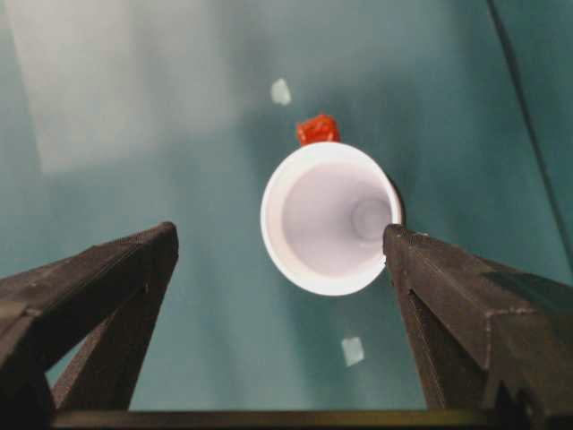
**Question:** What depth does the camera see the red-orange handle @ (319, 129) at, in metres? Use a full sentence.
**Answer:** In camera coordinates, the red-orange handle @ (319, 129) has a depth of 0.324 m.

**Question:** What depth does the camera see the paper cup @ (329, 217) at, in metres? Use a full sentence.
**Answer:** In camera coordinates, the paper cup @ (329, 217) has a depth of 0.356 m.

**Question:** What depth does the camera see pixel (36, 84) at, in metres? Use a full sentence.
**Answer:** In camera coordinates, pixel (36, 84) has a depth of 0.420 m.

**Question:** What depth does the camera see pixel (157, 369) at, in metres? Use a full sentence.
**Answer:** In camera coordinates, pixel (157, 369) has a depth of 0.399 m.

